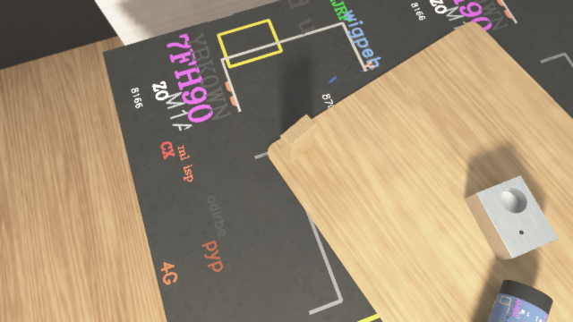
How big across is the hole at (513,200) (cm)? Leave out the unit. 2.7
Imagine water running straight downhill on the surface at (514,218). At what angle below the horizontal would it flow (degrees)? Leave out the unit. 0
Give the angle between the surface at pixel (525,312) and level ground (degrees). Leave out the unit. 16
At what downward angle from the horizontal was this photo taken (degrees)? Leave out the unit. 72
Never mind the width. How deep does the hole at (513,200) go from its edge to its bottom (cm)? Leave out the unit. 1.5
